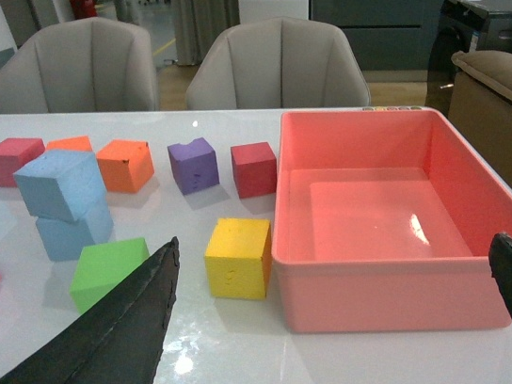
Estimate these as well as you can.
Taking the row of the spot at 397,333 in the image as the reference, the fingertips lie above it.
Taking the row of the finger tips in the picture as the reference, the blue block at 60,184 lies above it.
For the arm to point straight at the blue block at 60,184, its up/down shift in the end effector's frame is 149 mm down.
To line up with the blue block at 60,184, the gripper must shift left.
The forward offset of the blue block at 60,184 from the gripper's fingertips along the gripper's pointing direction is 256 mm.
